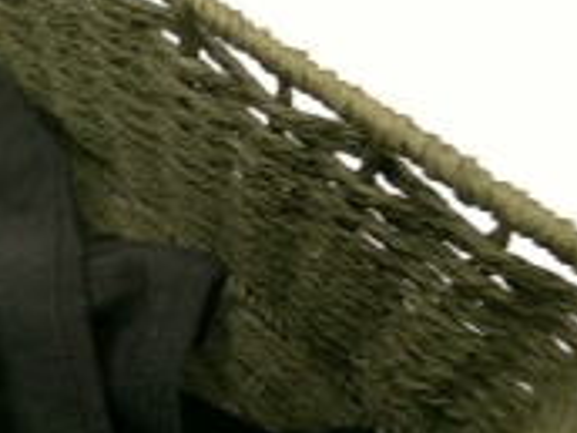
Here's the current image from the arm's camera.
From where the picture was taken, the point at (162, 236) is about 9.5 in away.
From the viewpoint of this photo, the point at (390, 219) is 5.7 in away.
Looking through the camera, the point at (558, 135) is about 10.8 in away.
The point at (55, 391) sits 6.7 in from the camera.
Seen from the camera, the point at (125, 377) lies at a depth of 6.6 in.
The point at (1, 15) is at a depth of 8.7 in.
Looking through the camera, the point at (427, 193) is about 5.2 in away.
